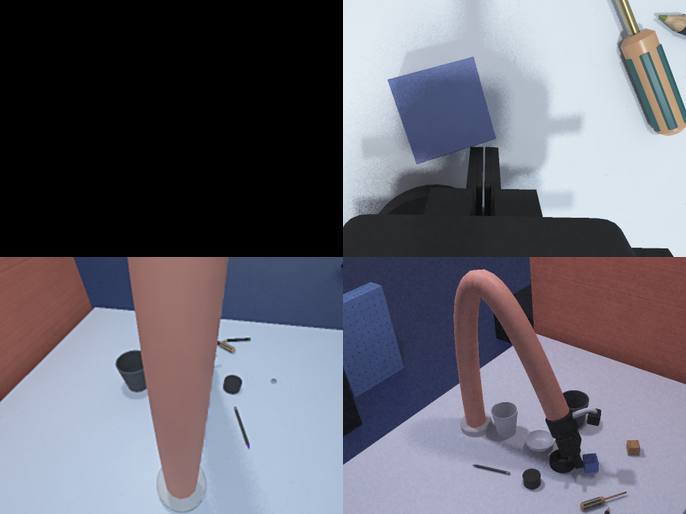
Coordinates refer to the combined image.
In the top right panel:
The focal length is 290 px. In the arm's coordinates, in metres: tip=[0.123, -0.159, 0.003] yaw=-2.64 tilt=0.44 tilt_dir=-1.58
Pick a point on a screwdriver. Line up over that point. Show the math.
Screwdriver: pixel (652, 74)
Spot straight below the gripper: (476, 157)
Offset right in the picture: about 0.088 m
Offset up in the picture: about 0.044 m
Picture right, in the arm's axes = (cos(yaw), sin(yaw)) = (cos(-2.64), sin(-2.64)) = (-0.877, -0.481)
Picture up, in the arm's axes = (-sin(yaw), cos(yaw)) = (0.481, -0.877)
Move = offset right * picture right + offset up * picture up = 0.088 * (-0.877, -0.481) + 0.044 * (0.481, -0.877) = (-0.056, -0.081) m
New position = tip + move = (0.123, -0.159) + (-0.056, -0.081) = (0.067, -0.240) m
Length of the move = sqrt((-0.056)^2 + (-0.081)^2) = 0.098 m
Lined up to begin with (within 0.02 m)? 0.098 >= 0.02, so no
